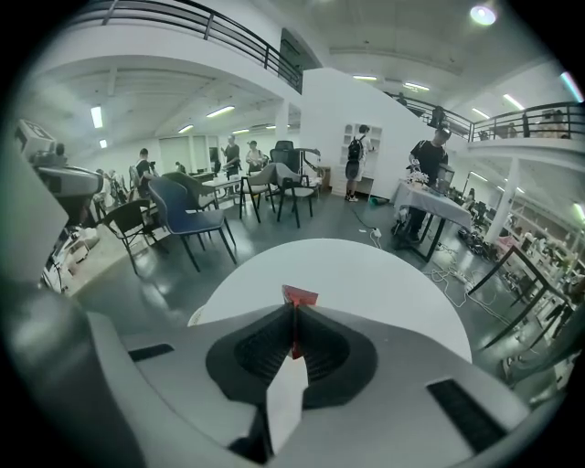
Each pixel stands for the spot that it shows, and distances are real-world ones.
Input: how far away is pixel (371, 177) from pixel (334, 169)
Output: Somewhere around 1.11 m.
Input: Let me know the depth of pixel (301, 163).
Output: About 2.87 m from the camera.
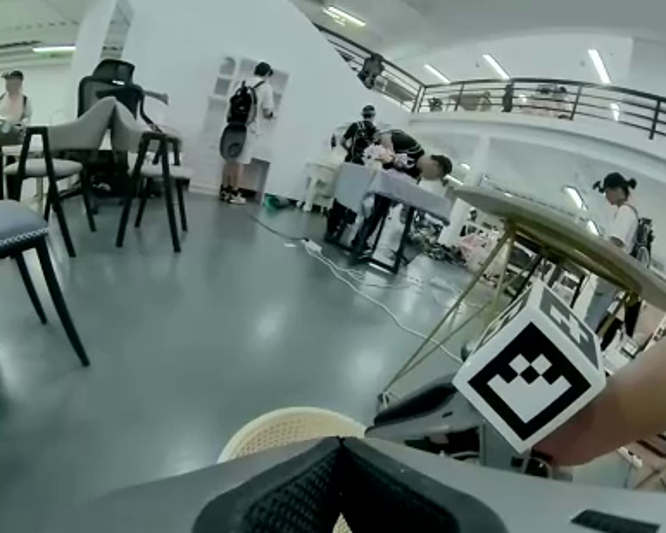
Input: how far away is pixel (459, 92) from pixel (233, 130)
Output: Somewhere around 5.22 m.
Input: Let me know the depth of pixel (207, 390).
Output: About 0.65 m from the camera.
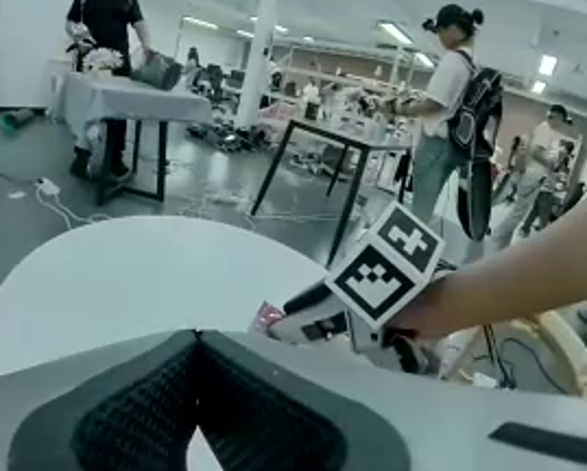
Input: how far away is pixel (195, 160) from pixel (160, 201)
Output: Somewhere around 1.19 m.
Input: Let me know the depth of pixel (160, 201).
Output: About 2.13 m from the camera.
